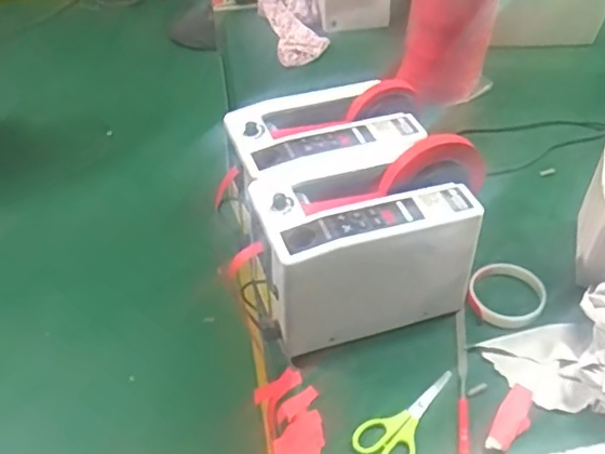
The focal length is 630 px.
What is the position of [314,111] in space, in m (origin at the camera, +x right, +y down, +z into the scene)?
(0.015, -0.139, 0.758)

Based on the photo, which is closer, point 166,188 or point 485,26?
point 485,26

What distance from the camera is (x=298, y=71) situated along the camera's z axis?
111.3 cm

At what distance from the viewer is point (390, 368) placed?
0.64 metres

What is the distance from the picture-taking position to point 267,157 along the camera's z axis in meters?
0.68

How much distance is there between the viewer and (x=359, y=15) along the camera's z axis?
1192mm

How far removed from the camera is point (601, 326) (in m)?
0.62

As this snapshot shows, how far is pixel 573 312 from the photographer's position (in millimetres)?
705

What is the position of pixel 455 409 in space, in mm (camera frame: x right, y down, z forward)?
(148, 177, 605)

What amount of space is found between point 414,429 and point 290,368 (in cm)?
14.3

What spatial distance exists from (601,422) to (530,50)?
0.78 metres

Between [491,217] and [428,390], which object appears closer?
[428,390]

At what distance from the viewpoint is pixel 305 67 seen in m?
1.11

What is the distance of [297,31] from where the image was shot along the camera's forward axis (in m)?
1.15

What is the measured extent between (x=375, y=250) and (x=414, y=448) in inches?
7.35

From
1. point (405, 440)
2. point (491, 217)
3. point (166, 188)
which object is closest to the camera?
point (405, 440)

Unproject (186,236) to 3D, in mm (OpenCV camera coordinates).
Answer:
(-343, 27, 1860)

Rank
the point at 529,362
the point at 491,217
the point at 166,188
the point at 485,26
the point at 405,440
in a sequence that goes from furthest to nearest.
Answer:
the point at 166,188 → the point at 485,26 → the point at 491,217 → the point at 529,362 → the point at 405,440

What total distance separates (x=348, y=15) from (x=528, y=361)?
783mm

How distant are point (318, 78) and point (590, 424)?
751 mm

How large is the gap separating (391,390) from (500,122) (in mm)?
509

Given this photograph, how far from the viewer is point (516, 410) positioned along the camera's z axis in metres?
0.60

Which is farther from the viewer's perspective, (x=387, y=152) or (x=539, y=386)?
(x=387, y=152)
